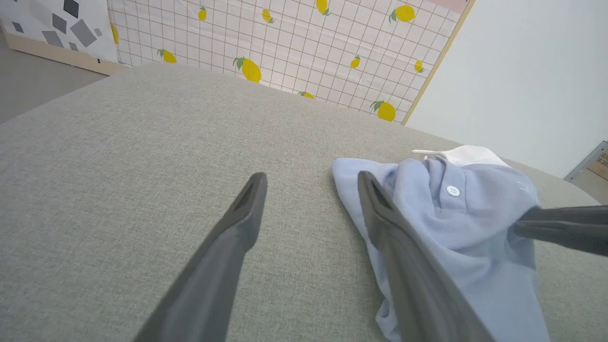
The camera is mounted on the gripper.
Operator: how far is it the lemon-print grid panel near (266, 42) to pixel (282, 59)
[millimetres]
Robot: 82 mm
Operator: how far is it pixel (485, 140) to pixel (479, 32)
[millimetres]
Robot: 551 mm
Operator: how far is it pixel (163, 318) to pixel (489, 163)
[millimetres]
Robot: 360 mm
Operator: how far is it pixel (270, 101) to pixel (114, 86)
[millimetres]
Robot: 229 mm
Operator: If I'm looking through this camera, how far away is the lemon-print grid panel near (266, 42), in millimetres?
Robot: 862 mm
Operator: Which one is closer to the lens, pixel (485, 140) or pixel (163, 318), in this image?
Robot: pixel (163, 318)
